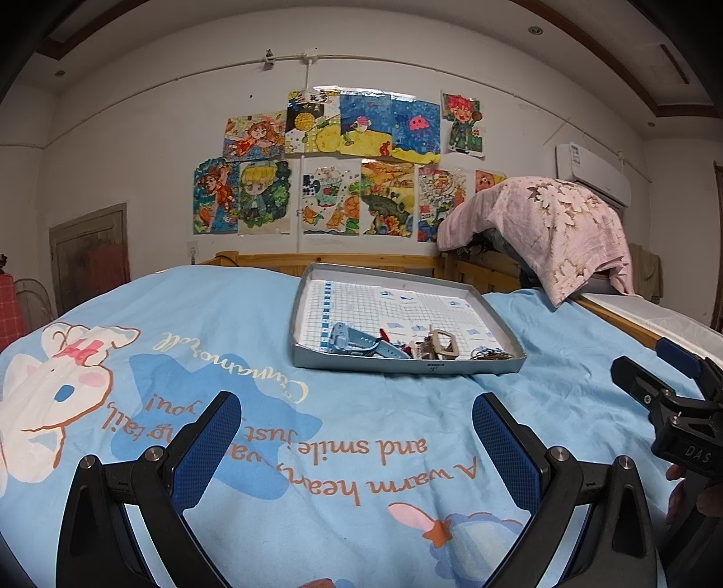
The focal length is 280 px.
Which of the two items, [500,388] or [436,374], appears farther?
[436,374]

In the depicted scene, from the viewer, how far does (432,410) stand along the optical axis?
28.7 cm

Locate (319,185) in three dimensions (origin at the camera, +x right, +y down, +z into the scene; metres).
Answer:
(-0.174, -0.590, 1.165)

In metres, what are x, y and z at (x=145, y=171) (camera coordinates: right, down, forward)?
(-1.125, -0.758, 1.003)

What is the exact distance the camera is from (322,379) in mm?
324

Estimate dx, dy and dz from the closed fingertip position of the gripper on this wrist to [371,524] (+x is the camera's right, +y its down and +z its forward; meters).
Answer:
(0.010, 0.110, 0.021)

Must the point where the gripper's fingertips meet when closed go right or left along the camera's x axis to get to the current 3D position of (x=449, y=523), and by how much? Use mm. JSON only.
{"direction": "right", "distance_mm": 63}

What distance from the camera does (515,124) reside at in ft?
3.676

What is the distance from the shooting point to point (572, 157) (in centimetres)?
104.5

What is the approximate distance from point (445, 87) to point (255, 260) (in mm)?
1339

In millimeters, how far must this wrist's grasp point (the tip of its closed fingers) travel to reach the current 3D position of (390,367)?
222

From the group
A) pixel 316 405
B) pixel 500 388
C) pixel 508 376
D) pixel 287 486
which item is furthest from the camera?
pixel 508 376

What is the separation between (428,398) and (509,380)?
13.5 cm

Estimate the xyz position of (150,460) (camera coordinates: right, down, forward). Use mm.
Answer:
(-60, 43, 56)

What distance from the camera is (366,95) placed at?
1.037 meters

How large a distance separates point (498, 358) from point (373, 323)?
207mm

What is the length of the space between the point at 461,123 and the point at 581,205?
0.888 meters

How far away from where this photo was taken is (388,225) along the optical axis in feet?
4.123

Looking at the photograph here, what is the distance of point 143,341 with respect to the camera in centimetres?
25.2

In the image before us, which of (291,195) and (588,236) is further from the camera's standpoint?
(291,195)

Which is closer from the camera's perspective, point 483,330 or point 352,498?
point 352,498

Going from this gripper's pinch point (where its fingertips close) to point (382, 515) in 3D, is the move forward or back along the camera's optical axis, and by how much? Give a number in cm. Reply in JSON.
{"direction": "forward", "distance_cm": 2.9}

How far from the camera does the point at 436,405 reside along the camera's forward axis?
29.8 cm

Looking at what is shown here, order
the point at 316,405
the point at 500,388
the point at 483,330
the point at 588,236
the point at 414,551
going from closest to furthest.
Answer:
1. the point at 414,551
2. the point at 316,405
3. the point at 500,388
4. the point at 483,330
5. the point at 588,236

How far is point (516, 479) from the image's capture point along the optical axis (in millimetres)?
66

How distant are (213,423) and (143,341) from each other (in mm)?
259

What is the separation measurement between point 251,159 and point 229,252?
0.452m
